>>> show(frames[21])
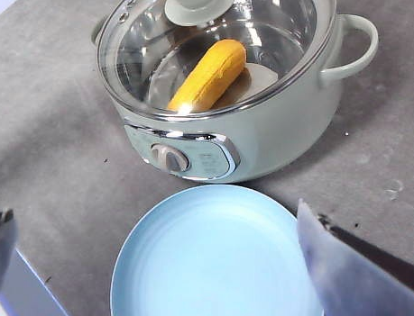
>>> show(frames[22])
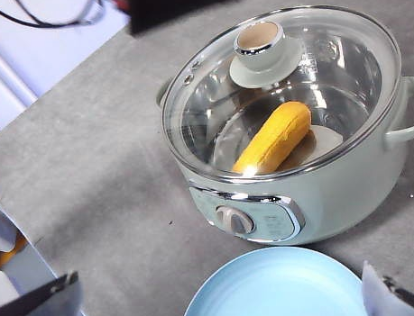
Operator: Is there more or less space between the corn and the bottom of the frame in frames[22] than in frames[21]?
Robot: less
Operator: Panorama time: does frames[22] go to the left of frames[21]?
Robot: yes
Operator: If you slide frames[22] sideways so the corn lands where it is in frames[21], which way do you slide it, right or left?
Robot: left
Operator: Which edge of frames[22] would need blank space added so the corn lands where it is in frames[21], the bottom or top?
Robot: bottom
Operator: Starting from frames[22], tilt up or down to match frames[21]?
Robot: down
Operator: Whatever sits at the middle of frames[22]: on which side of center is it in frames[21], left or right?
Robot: left
